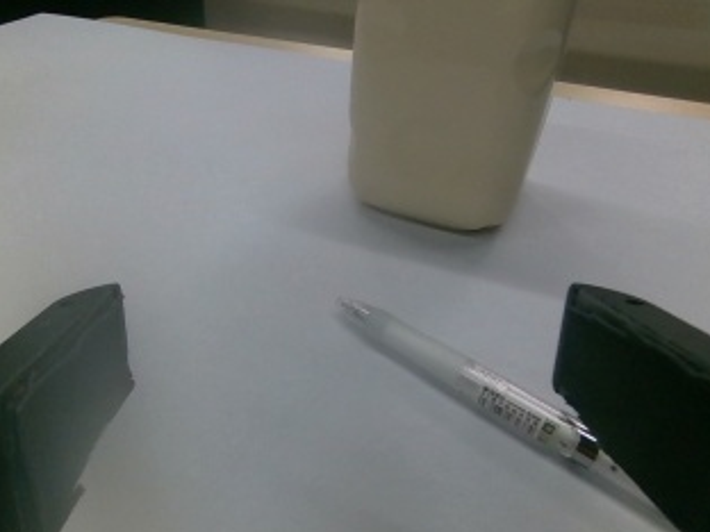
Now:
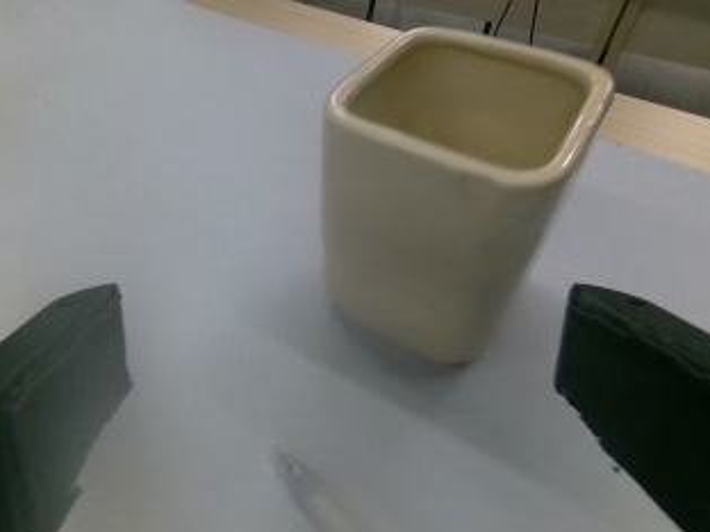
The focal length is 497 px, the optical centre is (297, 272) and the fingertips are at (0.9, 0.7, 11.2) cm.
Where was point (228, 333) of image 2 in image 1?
[261, 232]
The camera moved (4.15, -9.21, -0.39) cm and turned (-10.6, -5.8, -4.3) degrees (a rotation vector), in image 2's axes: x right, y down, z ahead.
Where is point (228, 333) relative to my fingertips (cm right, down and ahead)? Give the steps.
In image 1: (261, 232)
Lens distortion: small
With the camera's turn undone = (261, 232) rotated by (10.6, 5.8, 4.3) degrees = (318, 136)
Parallax in y = 136 - 333 = -197 px
Pixels from centre = 136 - 272 = -136 px
Depth = (focal length * move down - pixels from centre * move ahead) / parallax = (497 * (-9.21) - (-136) * (-0.39)) / (-197) = (-4577.37 - 53.04) / (-197) = -4630.41 / (-197) = 23.5 cm
Right of the camera = (x - centre x) * depth / focal length = (228 - 297) * 23.5 / 497 = -3.3 cm
Down from the camera = (y - centre y) * depth / focal length = (333 - 272) * 23.5 / 497 = 2.9 cm
From the fingertips = (right, down, depth) - fingertips = (-3.3, 2.9, 23.5) - (0.9, 0.7, 11.2) = (-4.2, 2.2, 12.3) cm
Between the fingers? no
